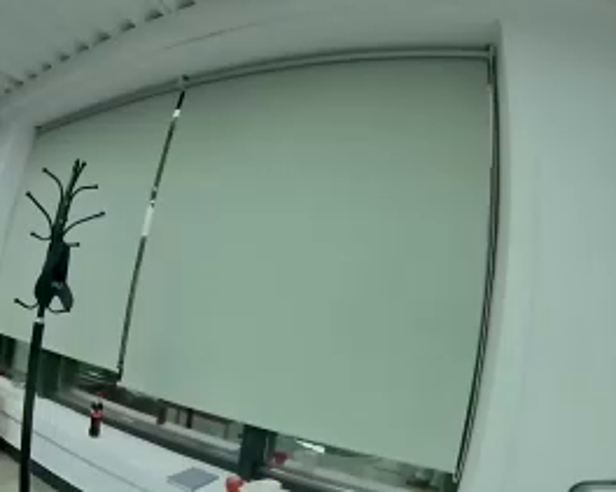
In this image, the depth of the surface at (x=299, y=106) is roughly 1.82 metres.
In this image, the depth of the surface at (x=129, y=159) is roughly 2.12 metres.
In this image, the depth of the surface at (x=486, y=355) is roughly 1.21 metres.
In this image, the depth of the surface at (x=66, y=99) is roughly 2.41 metres.
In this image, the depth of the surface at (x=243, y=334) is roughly 1.52 metres.
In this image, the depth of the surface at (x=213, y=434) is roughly 1.64 metres.
